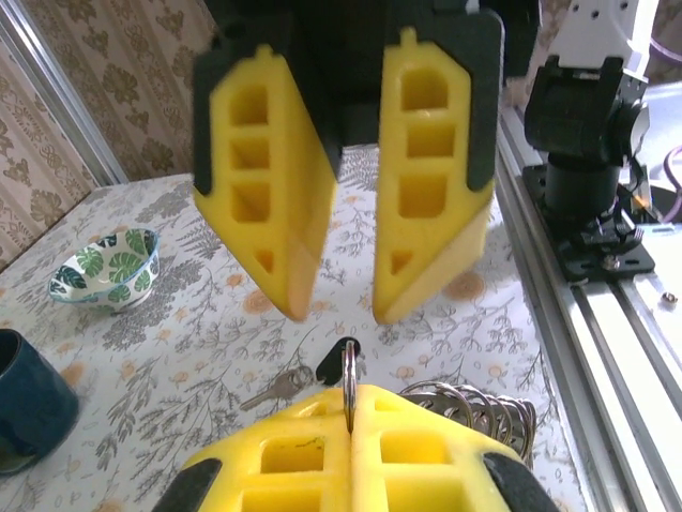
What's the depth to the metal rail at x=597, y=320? 324 millimetres
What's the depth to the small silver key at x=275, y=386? 344 millimetres
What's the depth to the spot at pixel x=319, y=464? 67 millimetres
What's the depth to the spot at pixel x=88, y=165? 803 millimetres
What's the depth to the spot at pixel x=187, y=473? 61 millimetres
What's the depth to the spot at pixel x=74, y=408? 364 millimetres
